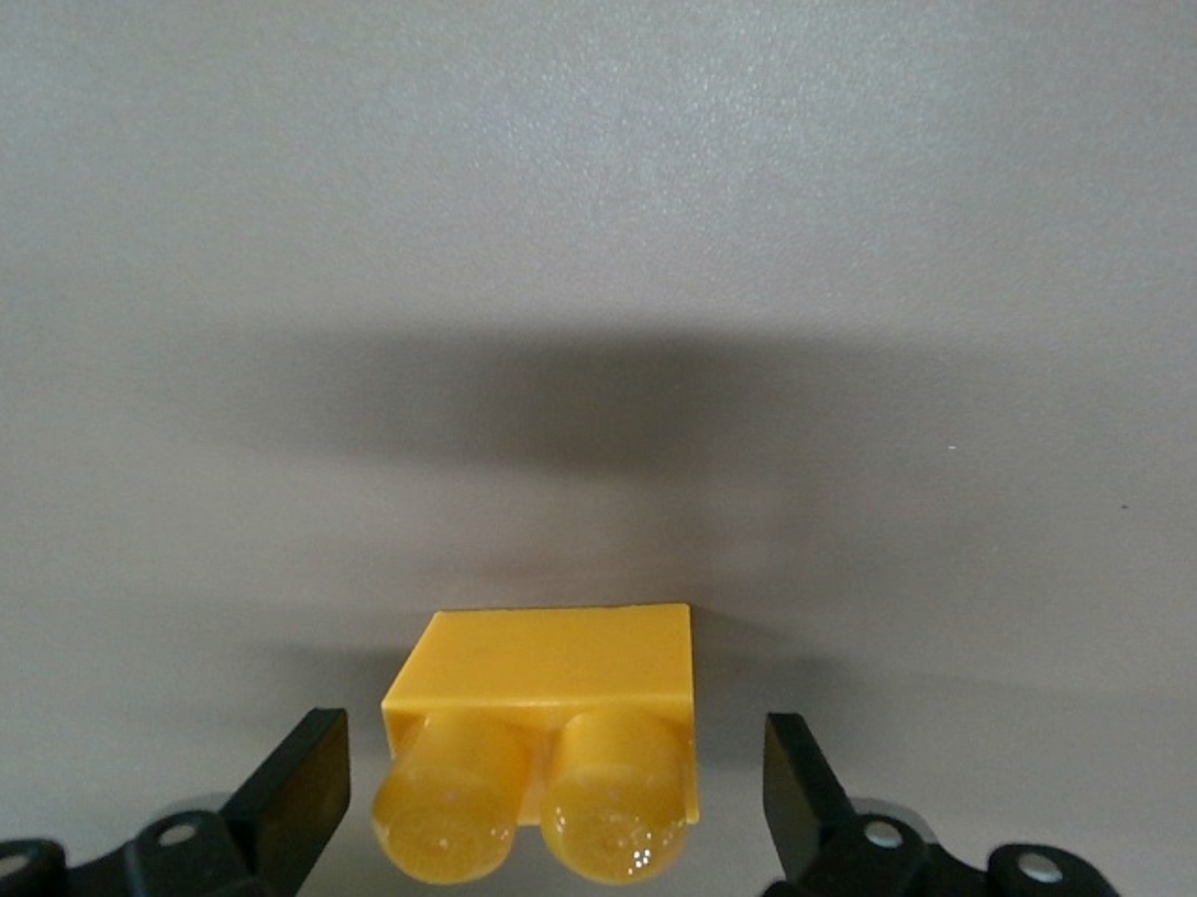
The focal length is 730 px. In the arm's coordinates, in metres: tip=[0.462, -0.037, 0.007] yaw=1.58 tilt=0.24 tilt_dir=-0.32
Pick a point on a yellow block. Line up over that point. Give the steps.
Yellow block: pixel (530, 718)
Where the gripper would land: (558, 730)
Offset right in the image ≈ -0.002 m
Offset up in the image ≈ 0.019 m
Image right, in the arm's axes = (cos(yaw), sin(yaw)) = (cos(1.58), sin(1.58)) = (-0.009, 1.000)
Image up, in the arm's axes = (-sin(yaw), cos(yaw)) = (-1.000, -0.009)
Move = offset right · image right + offset up · image up = -0.002 · (-0.009, 1.000) + 0.019 · (-1.000, -0.009) = (-0.019, -0.002) m
Target = tip + move = (0.462, -0.037) + (-0.019, -0.002) = (0.443, -0.039) m
Distance to move = √((-0.019)² + (-0.002)²) = 0.019 m
Lined up already (within 0.02 m)? 0.019 < 0.02, so yes
